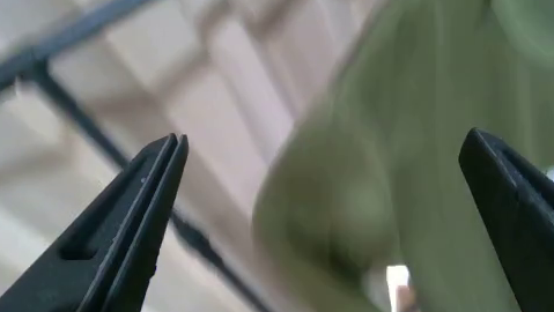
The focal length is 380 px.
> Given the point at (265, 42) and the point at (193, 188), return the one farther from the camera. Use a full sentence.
Of the two, the point at (265, 42) and the point at (193, 188), the farther is the point at (193, 188).
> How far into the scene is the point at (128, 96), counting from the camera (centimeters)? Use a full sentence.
The image puts the point at (128, 96) at a depth of 58.5 centimeters.
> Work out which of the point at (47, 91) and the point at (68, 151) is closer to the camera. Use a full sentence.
Out of the point at (47, 91) and the point at (68, 151), closest to the camera is the point at (47, 91).
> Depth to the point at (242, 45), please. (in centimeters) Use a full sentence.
The point at (242, 45) appears at a camera distance of 52.5 centimeters.
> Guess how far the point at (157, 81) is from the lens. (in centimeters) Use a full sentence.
The depth of the point at (157, 81) is 60.7 centimeters.
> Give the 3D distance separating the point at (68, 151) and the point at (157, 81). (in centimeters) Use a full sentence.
The real-world distance between the point at (68, 151) and the point at (157, 81) is approximately 18.0 centimeters.
